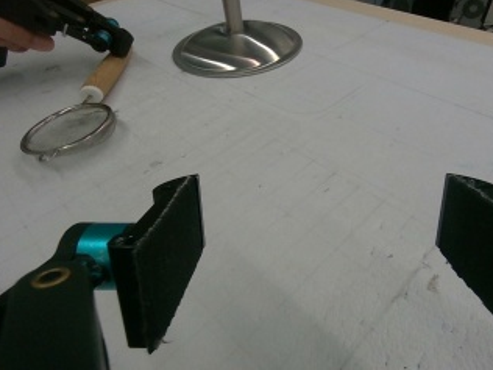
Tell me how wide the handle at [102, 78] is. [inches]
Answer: 0.9 in.
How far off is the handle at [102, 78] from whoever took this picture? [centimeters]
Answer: 32.2 cm.
